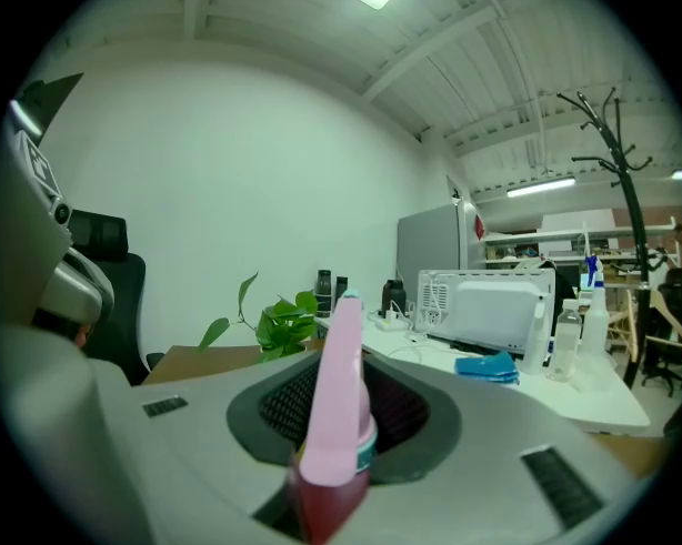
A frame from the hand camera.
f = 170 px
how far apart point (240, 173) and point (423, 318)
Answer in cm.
106.1 cm.

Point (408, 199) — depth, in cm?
139.4 cm.

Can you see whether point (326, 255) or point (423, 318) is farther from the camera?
Point (326, 255).

